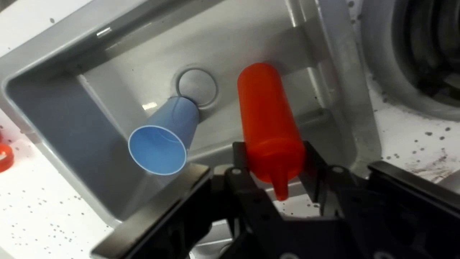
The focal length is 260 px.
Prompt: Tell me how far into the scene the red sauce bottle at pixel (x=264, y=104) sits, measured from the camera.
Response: 17.2 centimeters

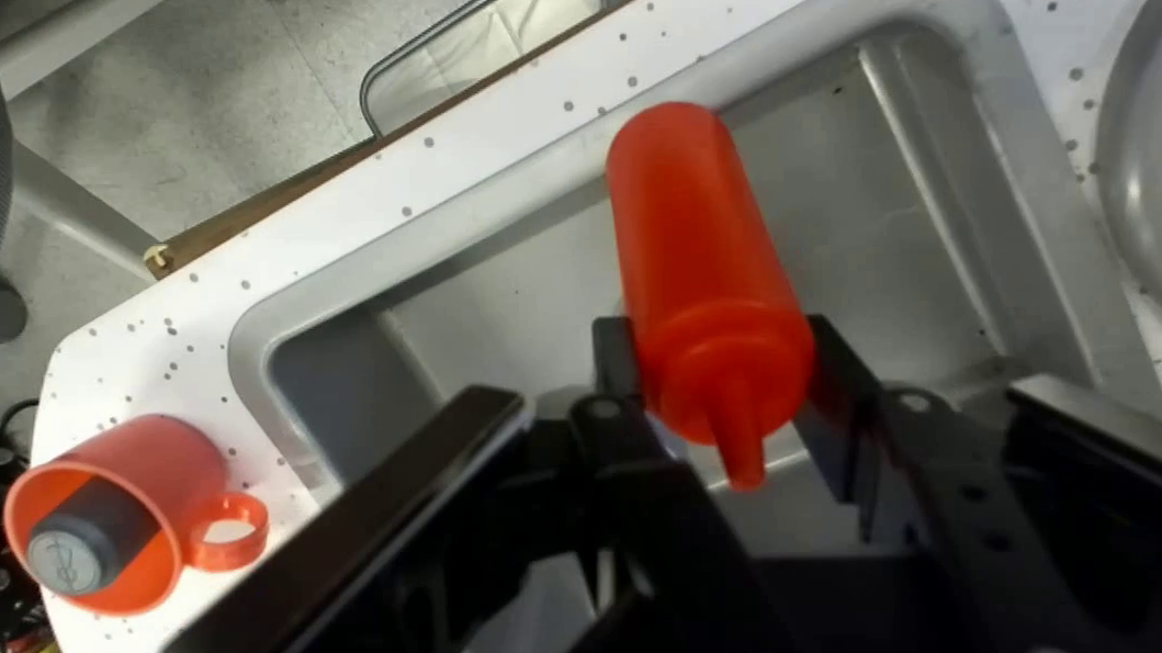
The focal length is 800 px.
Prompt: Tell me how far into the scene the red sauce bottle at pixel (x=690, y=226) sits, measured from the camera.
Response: 16.8 centimeters

